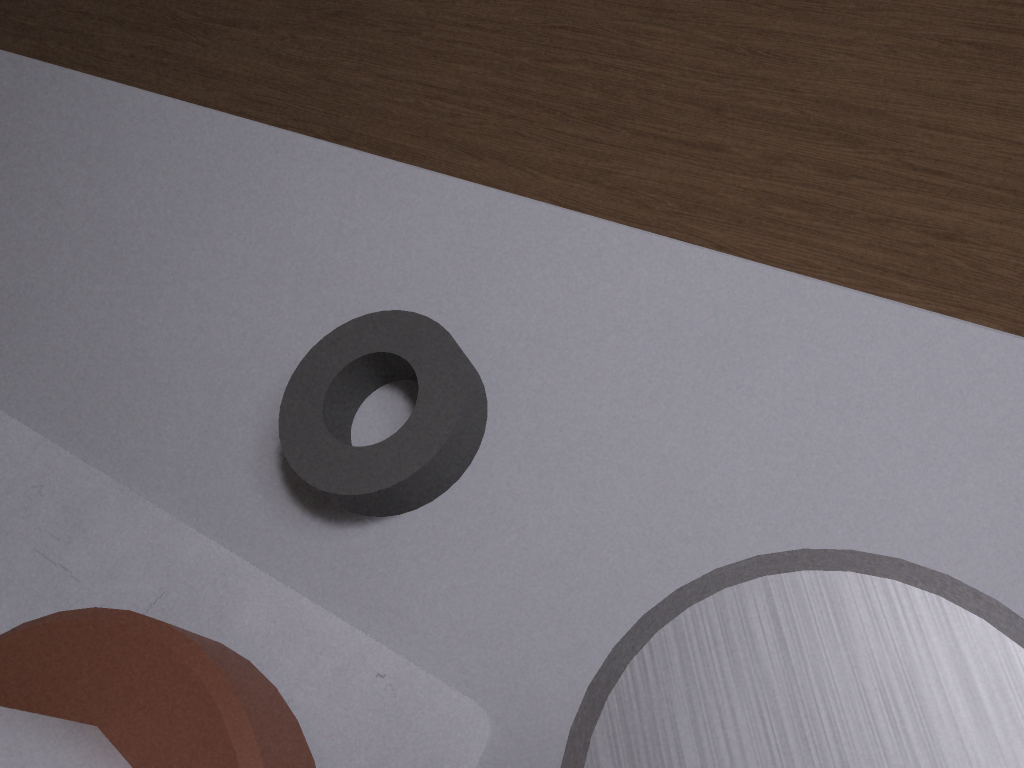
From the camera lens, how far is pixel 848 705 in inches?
4.07

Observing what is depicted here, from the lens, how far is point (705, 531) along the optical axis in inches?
9.56

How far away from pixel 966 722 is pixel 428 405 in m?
0.186

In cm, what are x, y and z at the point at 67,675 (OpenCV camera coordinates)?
(-11.9, 7.8, 24.2)

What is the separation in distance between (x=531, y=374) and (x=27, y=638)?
162 millimetres

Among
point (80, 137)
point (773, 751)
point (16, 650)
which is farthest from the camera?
point (80, 137)

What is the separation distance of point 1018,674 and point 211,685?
189 millimetres

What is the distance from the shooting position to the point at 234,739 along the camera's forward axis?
219 millimetres

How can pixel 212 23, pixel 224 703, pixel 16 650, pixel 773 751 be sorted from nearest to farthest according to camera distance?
1. pixel 773 751
2. pixel 224 703
3. pixel 16 650
4. pixel 212 23

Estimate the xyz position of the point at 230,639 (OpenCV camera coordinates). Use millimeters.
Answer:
(-85, 77, 271)

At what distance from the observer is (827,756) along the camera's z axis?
10.2 cm

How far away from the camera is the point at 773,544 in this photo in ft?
0.773

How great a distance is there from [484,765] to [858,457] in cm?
12.7

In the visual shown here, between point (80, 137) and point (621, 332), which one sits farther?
point (80, 137)

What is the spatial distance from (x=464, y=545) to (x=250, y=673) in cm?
6.8

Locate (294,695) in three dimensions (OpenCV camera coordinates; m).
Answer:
(-0.062, 0.088, 0.257)

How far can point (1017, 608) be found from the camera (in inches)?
8.32

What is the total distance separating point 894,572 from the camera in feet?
0.359

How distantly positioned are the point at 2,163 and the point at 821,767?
456 mm

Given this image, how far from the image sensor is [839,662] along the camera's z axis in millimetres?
106

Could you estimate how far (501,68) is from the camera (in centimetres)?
128.1

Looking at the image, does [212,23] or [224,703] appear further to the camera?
[212,23]
